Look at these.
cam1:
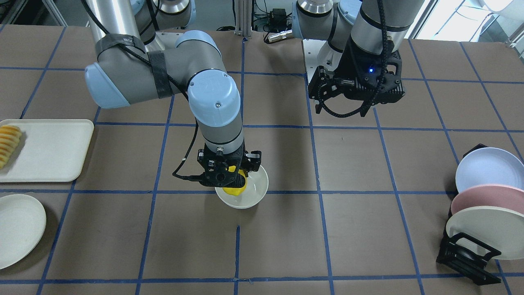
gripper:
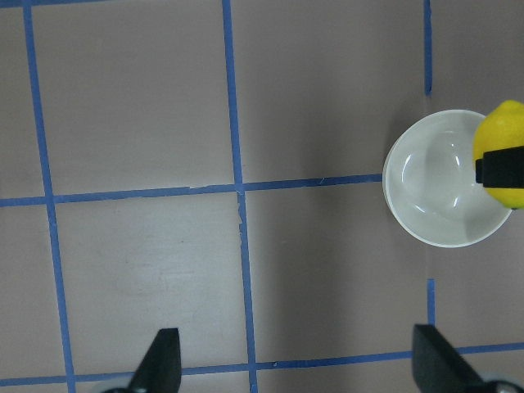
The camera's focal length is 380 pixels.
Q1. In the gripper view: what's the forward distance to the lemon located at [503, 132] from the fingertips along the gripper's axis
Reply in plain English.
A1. That'd be 161 mm.

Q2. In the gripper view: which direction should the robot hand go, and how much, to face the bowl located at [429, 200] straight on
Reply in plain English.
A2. Jog 198 mm right and 19 mm up.

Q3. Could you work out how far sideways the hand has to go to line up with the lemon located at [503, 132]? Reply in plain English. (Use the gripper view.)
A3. Probably 185 mm right.

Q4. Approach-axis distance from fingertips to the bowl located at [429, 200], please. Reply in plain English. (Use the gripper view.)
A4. That'd be 326 mm.

